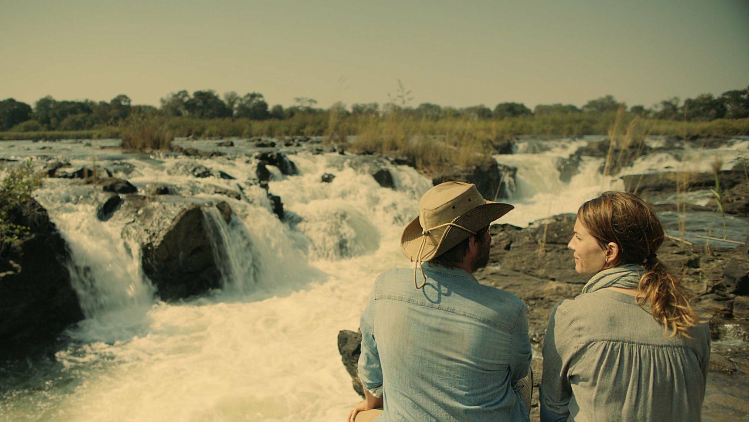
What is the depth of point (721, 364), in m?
3.516
